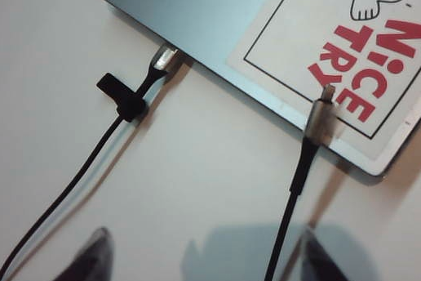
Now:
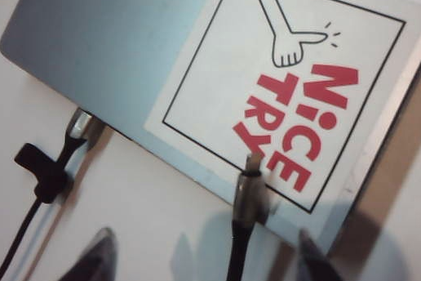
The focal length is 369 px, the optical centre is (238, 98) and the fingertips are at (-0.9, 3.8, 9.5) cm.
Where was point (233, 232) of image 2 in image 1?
[302, 147]
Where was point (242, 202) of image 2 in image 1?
[316, 122]
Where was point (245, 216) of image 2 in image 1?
[316, 134]
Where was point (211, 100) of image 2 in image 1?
[290, 44]
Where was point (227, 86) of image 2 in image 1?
[306, 33]
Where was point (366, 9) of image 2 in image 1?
out of view
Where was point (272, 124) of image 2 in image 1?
[344, 66]
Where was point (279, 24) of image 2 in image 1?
out of view
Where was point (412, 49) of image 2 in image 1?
out of view
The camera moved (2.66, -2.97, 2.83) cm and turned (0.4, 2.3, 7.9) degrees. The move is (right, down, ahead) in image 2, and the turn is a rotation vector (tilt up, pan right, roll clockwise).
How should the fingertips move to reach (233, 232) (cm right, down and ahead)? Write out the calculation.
Match in image 1: (302, 147)
Lens distortion: small
With the camera's turn undone = (302, 147) rotated by (-0.4, -2.3, -7.9) degrees = (293, 141)
Shift in y = 141 - 232 = -91 px
Pixels from centre = 141 - 98 = 43 px
Depth = (focal length × move down - pixels from centre × move ahead) / shift = (369 × (-2.97) - 43 × 2.83) / (-91) = (-1095.93 - 121.69) / (-91) = -1217.62 / (-91) = 13.4 cm
Right of the camera = (x - centre x) × depth / focal length = (233 - 238) × 13.4 / 369 = -0.2 cm
Down from the camera = (y - centre y) × depth / focal length = (232 - 98) × 13.4 / 369 = 4.9 cm
From the fingertips = (right, down, depth) - fingertips = (-0.2, 4.9, 13.4) - (-0.9, 3.8, 9.5) = (0.7, 1.1, 3.9) cm
Would the fingertips close on that exact spot? no
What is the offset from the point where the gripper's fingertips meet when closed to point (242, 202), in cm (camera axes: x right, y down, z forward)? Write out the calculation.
Match in image 1: (316, 122)
Lens distortion: small
With the camera's turn undone = (316, 122) rotated by (-0.4, -2.3, -7.9) degrees = (303, 115)
Shift in y = 115 - 202 = -87 px
Pixels from centre = 115 - 98 = 17 px
Depth = (focal length × move down - pixels from centre × move ahead) / shift = (369 × (-2.97) - 17 × 2.83) / (-87) = (-1095.93 - 48.11) / (-87) = -1144.04 / (-87) = 13.1 cm
Right of the camera = (x - centre x) × depth / focal length = (242 - 238) × 13.1 / 369 = 0.1 cm
Down from the camera = (y - centre y) × depth / focal length = (202 - 98) × 13.1 / 369 = 3.7 cm
From the fingertips = (right, down, depth) - fingertips = (0.1, 3.7, 13.1) - (-0.9, 3.8, 9.5) = (1.0, -0.1, 3.6) cm
Would the fingertips close on that exact spot? no
